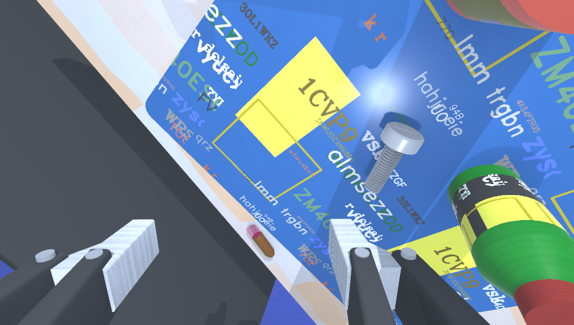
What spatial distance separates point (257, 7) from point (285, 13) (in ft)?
0.074

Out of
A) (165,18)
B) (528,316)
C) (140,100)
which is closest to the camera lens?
(528,316)

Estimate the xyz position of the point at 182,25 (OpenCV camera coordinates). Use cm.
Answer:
(-9.0, -11.8, 22.3)

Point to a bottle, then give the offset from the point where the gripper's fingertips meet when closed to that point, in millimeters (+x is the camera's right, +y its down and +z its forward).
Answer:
(516, 242), offset (153, 15, 40)

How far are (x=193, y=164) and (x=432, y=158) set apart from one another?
248 mm

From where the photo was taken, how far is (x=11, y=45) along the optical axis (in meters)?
0.425

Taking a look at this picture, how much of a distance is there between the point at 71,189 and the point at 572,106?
600 mm

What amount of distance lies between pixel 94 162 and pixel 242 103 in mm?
373

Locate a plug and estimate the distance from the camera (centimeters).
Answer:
(260, 240), 32.1 centimeters

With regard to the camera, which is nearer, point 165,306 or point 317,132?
point 317,132

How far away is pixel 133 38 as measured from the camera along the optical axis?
24.2cm

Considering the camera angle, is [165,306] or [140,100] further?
[165,306]

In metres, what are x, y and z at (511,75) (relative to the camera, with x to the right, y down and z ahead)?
(0.155, -0.060, 0.178)

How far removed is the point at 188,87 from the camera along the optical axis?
0.251 metres

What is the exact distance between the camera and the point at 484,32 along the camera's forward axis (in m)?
0.171

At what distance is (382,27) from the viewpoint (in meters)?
0.184

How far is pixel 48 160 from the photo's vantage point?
15.99 inches

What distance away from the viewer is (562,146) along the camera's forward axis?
19.2cm

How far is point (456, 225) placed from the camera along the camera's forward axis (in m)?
0.249

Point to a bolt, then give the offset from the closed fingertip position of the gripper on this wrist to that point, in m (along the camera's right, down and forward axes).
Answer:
(390, 157), offset (0.102, -0.036, 0.098)
